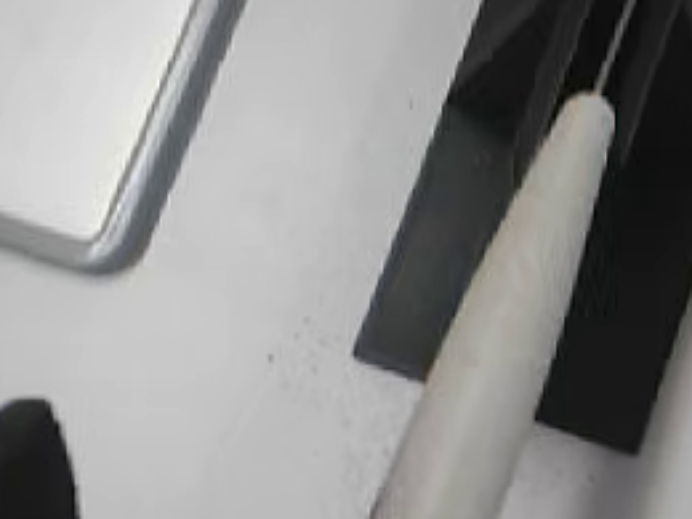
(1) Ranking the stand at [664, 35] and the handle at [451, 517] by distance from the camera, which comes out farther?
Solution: stand
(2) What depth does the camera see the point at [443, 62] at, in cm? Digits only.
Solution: 35.1
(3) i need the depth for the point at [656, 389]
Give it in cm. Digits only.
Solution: 32.8
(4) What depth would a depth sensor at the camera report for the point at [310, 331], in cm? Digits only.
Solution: 34.4
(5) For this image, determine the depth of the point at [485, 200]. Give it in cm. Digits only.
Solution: 33.9
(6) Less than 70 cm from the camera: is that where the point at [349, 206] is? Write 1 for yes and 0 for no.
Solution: 1
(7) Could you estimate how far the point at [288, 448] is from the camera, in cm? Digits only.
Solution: 34.0
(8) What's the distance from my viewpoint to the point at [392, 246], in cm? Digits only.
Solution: 34.1
